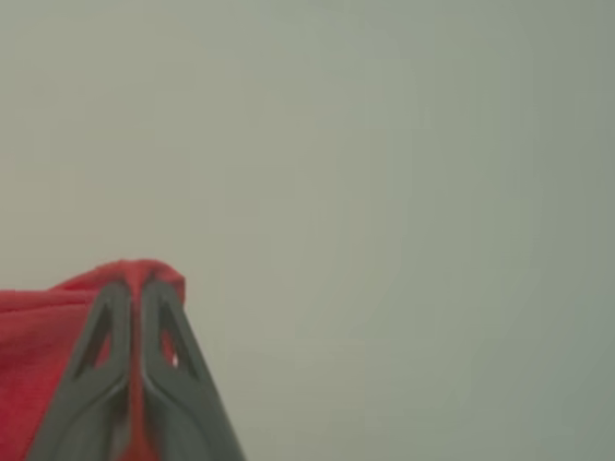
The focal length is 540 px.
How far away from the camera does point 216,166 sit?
21.0 centimetres

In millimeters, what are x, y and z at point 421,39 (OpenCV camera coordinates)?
(43, -76, 241)

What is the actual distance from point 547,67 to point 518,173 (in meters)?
0.047

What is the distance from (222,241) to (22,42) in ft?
0.368

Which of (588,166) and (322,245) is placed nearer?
(322,245)

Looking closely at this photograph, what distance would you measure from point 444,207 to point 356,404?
83 mm

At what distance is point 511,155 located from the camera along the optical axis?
0.787ft

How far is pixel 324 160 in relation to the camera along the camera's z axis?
221mm

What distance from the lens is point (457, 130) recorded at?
0.777 feet

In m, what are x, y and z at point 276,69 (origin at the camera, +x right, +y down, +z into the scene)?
(-0.013, -0.064, 0.224)

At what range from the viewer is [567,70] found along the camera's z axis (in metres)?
0.253

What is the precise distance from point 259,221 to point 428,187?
2.65 inches

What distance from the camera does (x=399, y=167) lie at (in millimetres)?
228

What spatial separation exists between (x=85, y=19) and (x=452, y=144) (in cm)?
15.4

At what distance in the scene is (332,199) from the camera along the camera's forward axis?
0.219m

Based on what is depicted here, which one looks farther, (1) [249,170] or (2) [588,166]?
(2) [588,166]

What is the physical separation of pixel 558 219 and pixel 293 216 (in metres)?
0.102

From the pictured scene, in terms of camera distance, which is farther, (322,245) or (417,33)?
(417,33)

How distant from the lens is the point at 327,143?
0.730 ft

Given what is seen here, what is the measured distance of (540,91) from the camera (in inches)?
9.79

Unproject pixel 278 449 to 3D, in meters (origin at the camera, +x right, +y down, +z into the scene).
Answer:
(-0.010, 0.081, 0.197)
